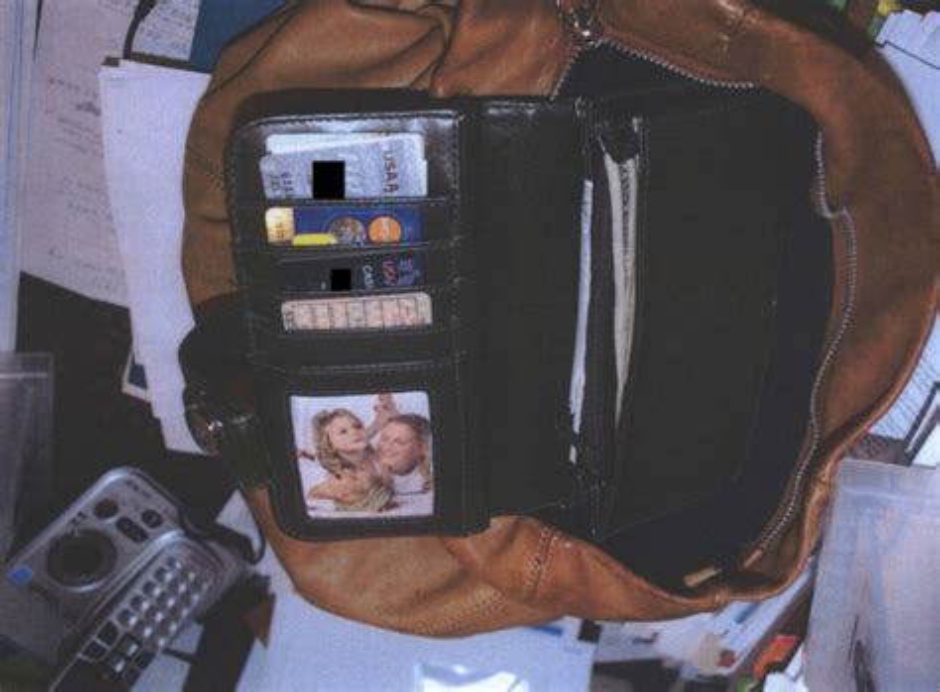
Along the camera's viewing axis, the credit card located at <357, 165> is 90.1 centimetres out.
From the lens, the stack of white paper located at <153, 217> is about 108.4 centimetres away.
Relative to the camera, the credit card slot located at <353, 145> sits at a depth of 89.8 centimetres.
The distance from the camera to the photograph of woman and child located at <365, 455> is 97.4 centimetres.
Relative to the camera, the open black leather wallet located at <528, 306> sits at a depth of 97.0 centimetres.
